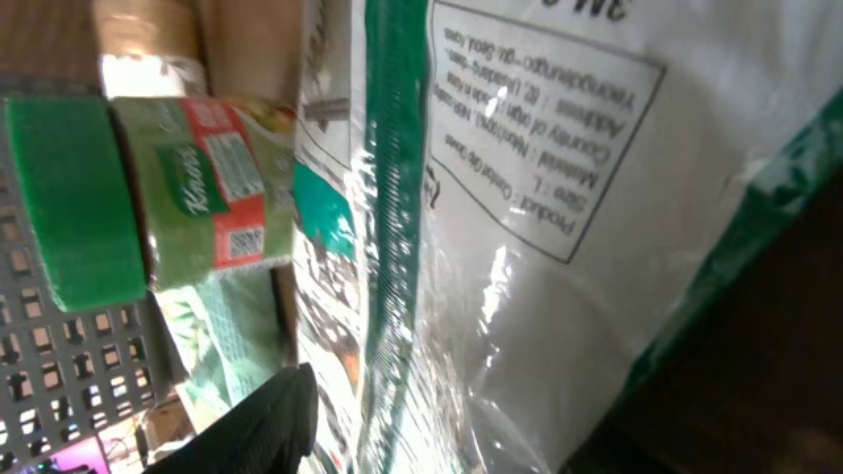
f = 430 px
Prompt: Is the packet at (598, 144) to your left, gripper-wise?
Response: no

